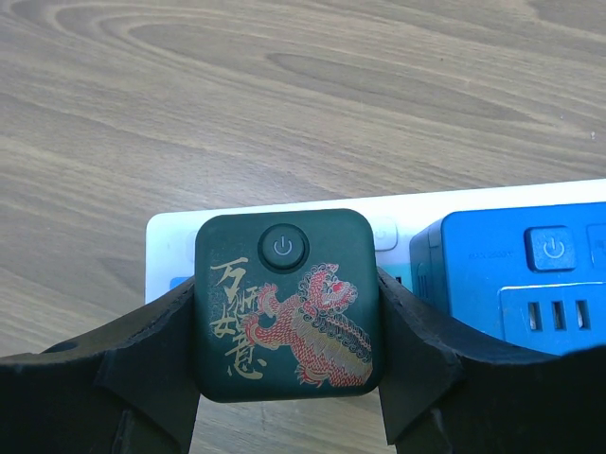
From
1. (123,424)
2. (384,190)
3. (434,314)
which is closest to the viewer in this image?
(123,424)

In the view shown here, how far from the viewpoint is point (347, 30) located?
20.2 cm

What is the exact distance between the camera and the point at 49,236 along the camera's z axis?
0.207 m

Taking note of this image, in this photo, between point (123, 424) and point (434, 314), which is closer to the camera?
point (123, 424)

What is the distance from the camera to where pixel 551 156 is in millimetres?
181

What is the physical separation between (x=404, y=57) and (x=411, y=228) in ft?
0.312

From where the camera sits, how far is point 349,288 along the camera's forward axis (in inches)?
4.06

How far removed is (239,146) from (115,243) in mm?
86

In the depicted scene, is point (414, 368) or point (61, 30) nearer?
point (414, 368)

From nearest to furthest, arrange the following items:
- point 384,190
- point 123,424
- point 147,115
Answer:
point 123,424
point 384,190
point 147,115

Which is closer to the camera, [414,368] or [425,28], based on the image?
[414,368]

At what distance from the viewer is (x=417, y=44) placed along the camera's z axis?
197 millimetres

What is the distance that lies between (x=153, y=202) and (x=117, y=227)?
0.95 inches

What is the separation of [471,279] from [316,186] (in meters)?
0.103

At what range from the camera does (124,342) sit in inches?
3.13

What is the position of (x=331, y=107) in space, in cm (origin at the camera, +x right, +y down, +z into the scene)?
(1.4, -6.5, 19.8)

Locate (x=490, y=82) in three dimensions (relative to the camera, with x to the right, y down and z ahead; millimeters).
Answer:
(95, -75, 190)

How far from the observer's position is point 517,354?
66mm

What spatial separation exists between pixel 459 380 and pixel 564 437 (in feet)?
0.064

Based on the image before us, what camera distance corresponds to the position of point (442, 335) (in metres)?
0.082

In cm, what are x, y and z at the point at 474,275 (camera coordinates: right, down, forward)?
(4.8, 1.3, 10.5)

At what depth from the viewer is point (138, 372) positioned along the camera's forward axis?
81 millimetres

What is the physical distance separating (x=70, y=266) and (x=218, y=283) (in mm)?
144
